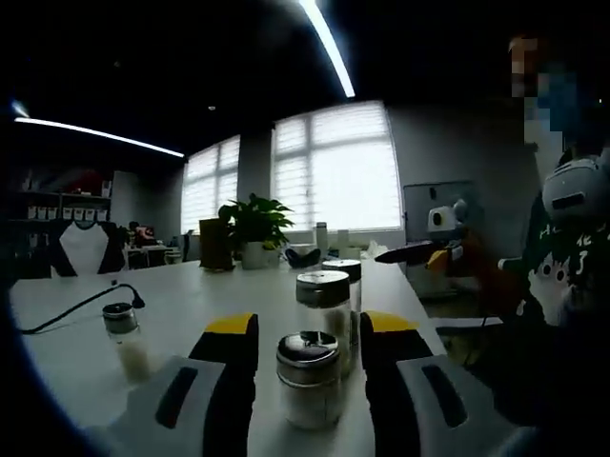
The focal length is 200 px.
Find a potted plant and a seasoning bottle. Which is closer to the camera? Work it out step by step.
Potted plant: at (254, 223), depth: about 94.2 cm
Seasoning bottle: at (308, 354), depth: about 11.0 cm
Depths: 11.0 < 94.2
Answer: seasoning bottle
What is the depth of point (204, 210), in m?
3.478
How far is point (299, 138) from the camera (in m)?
2.749
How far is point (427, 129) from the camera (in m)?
2.021
